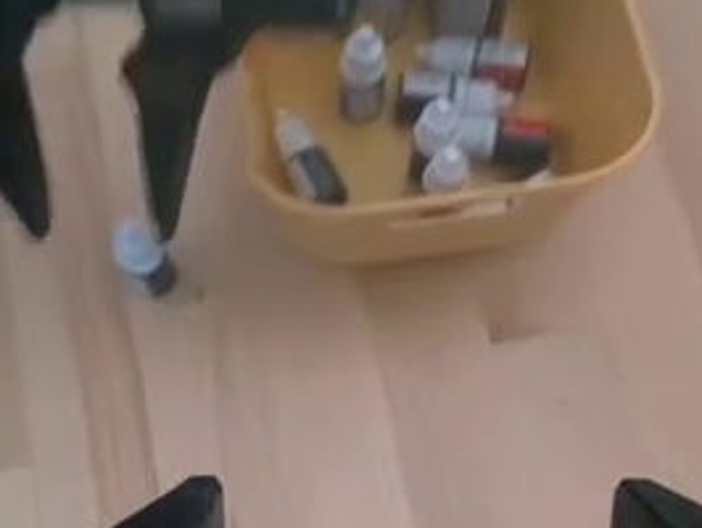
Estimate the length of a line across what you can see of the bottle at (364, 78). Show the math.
Real span ≈ 3.8 cm
Opposite edges: (364, 25), (364, 120)
Span in pixels = 120 − 25 = 95 px
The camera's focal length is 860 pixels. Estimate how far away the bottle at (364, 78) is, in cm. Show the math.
Distance = focal length × real span ÷ span in pixels = 860 × 3.8 ÷ 95 = 34.4 cm
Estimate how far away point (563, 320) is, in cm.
35.1
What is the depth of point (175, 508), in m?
0.090
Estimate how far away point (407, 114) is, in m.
0.363
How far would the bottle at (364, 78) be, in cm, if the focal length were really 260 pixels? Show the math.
Distance = focal length × real span ÷ span in pixels = 260 × 3.8 ÷ 95 = 10.4 cm
